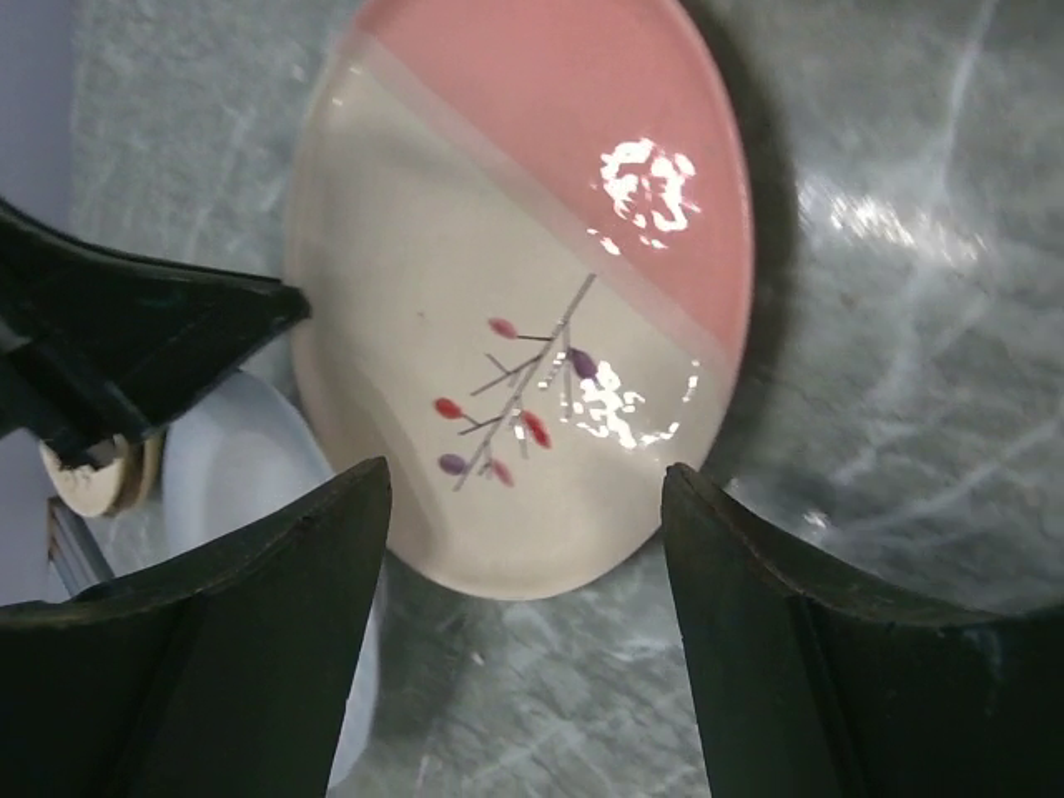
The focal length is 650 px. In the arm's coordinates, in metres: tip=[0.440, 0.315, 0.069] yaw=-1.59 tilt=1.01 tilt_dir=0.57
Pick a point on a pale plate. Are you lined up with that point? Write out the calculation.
Pale plate: pixel (519, 256)
Where the gripper would land if it went straight down: (640, 449)
Error right in the picture ≈ -0.045 m
Error up in the picture ≈ 0.057 m
Picture right, in the arm's axes = (cos(yaw), sin(yaw)) = (cos(-1.59), sin(-1.59)) = (-0.019, -1.000)
Picture up, in the arm's axes = (-sin(yaw), cos(yaw)) = (1.000, -0.019)
Move = error right × picture right + error up × picture up = -0.045 × (-0.019, -1.000) + 0.057 × (1.000, -0.019) = (0.058, 0.044) m
Target = tip + move = (0.440, 0.315) + (0.058, 0.044) = (0.498, 0.359) m
Distance to move = √(0.058² + 0.044²) = 0.073 m
Lined up (within 0.02 m)? 0.073 ≥ 0.02, so no
